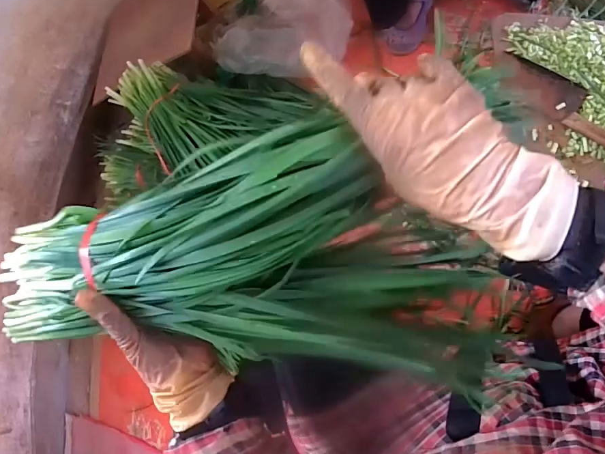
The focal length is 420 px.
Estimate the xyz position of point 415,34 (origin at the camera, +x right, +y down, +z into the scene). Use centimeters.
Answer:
(25.3, -47.0, 90.9)

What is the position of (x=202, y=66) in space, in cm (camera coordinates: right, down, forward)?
(-27.6, -42.4, 103.9)

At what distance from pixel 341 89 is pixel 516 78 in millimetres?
593

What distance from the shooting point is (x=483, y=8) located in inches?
35.52

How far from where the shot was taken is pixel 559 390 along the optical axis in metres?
0.33

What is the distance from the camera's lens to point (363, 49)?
97.0cm

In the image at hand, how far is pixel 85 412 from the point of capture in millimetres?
1000

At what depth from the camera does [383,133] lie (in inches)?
9.56

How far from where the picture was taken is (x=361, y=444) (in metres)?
0.42

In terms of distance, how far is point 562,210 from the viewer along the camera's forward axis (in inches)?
8.04

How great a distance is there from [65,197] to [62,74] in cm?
35.9

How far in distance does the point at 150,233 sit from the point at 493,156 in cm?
22.1

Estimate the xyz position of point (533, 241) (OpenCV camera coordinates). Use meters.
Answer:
(0.131, 0.006, 0.215)

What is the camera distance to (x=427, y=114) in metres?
0.23

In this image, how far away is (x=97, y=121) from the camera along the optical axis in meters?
1.16
